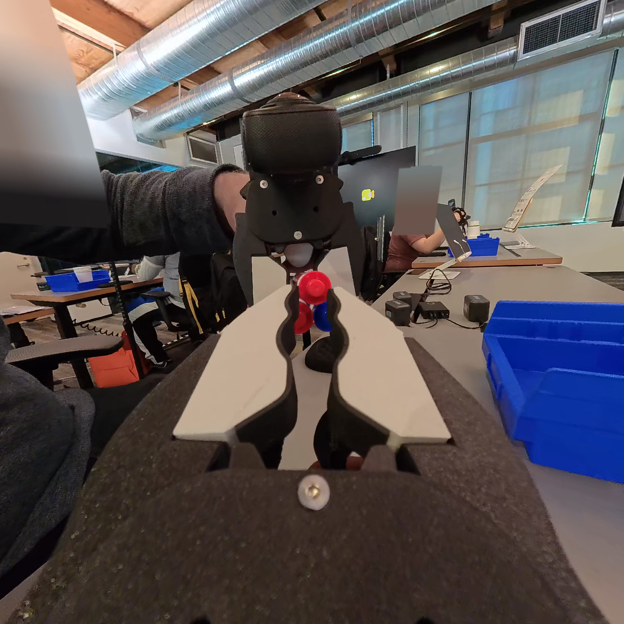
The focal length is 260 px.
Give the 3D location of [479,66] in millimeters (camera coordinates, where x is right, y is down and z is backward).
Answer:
(2066, -3037, -3234)

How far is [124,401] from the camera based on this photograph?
434 mm

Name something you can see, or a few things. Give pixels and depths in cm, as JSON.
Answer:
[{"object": "grey table", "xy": [439, 344], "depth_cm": 49.6}, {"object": "blue bin", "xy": [557, 371], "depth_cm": 19.8}]

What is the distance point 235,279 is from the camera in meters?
1.552

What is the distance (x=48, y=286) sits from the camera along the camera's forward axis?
1872 mm

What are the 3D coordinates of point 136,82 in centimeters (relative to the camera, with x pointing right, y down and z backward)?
(-204.0, -267.1, -304.5)

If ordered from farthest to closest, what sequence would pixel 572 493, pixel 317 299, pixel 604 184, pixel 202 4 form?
pixel 604 184, pixel 202 4, pixel 572 493, pixel 317 299

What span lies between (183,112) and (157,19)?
0.878 m

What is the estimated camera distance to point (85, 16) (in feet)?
8.742

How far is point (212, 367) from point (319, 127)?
0.104m

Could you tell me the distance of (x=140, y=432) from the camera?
0.062m

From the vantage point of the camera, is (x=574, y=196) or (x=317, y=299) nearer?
(x=317, y=299)

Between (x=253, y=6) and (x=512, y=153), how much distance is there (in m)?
3.902

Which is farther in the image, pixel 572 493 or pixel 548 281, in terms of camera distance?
pixel 548 281

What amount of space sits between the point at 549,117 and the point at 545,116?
0.059 meters

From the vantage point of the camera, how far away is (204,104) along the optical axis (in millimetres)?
3522

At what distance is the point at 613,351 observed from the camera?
0.335m

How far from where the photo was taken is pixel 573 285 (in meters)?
0.974
